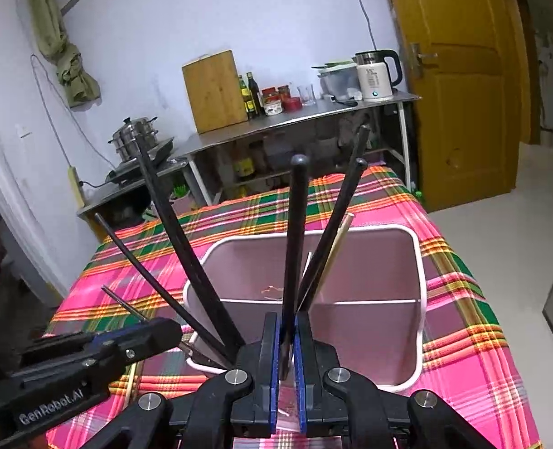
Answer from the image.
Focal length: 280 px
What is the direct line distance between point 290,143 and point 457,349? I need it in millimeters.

1442 mm

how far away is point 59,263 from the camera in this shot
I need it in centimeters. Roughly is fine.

111 cm

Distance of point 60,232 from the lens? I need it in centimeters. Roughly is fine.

113 cm

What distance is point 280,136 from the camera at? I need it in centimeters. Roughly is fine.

150 cm

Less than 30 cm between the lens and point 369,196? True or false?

false

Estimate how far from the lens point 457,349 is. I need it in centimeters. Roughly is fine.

20 cm

